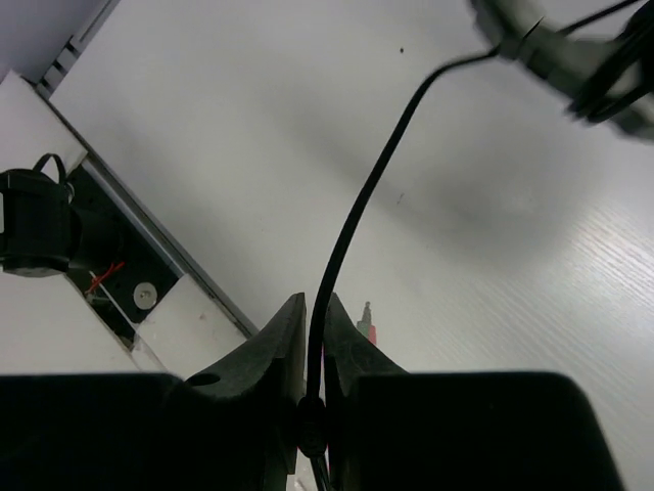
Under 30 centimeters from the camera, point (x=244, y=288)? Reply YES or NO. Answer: NO.
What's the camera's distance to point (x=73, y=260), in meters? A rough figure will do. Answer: 0.39 meters or so.
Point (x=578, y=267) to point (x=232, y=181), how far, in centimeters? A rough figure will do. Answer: I get 33 centimeters.
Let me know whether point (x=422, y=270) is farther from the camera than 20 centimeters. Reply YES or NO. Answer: YES.
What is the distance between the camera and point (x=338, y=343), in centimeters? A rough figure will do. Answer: Depth: 9 centimeters.
